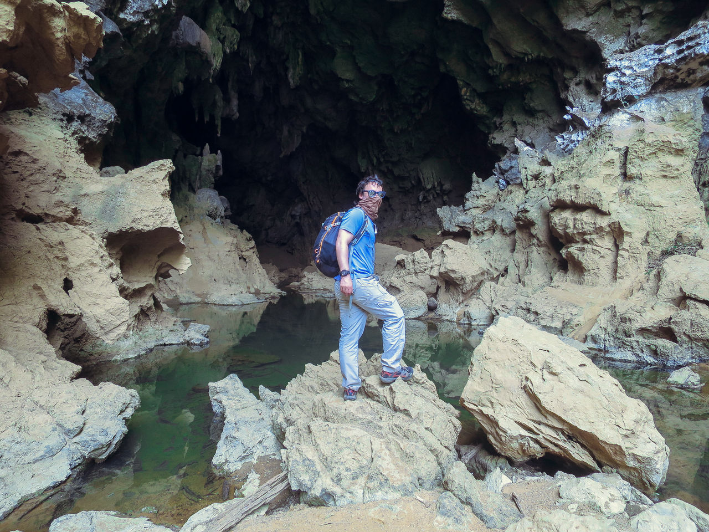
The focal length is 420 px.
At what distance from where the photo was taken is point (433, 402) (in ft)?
9.54

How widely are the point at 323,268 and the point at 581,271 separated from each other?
20.9 ft

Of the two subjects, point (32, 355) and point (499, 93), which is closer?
point (32, 355)

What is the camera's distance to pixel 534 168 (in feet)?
34.3

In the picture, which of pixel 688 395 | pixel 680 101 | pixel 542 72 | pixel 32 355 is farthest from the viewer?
pixel 542 72

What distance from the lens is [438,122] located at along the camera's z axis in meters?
16.7

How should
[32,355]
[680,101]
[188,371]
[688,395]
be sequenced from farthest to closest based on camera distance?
1. [680,101]
2. [188,371]
3. [688,395]
4. [32,355]

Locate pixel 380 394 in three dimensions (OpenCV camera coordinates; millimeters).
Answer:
(180, 877, 2855)

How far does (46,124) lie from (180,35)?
19.2ft

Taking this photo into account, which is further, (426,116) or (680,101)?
(426,116)

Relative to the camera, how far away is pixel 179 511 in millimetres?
2330

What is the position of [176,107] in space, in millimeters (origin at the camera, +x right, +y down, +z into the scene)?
(-6527, -5814, 15344)

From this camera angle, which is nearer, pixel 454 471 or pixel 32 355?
pixel 454 471

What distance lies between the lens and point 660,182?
7.08 metres

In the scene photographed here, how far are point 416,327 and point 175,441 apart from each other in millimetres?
6003

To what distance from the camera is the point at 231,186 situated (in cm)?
2120

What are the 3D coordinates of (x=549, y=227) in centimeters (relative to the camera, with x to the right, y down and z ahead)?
(406, -80, 871)

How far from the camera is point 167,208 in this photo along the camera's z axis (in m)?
5.44

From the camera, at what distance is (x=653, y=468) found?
225 cm

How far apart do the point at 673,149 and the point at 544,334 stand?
6.08 m

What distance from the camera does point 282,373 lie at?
16.0ft

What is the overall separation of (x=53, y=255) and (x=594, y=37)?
1180cm

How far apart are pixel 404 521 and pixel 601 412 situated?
1374 millimetres
